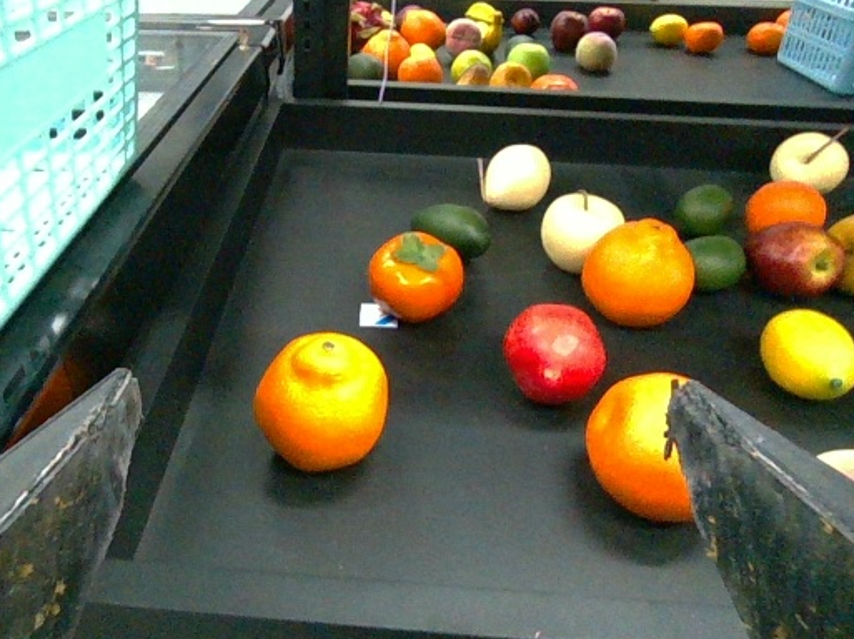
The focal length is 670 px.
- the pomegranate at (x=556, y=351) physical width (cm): 7.8
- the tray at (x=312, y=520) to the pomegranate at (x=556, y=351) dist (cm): 22.6
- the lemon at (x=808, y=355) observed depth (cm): 54.4
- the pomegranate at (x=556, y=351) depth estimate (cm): 52.0
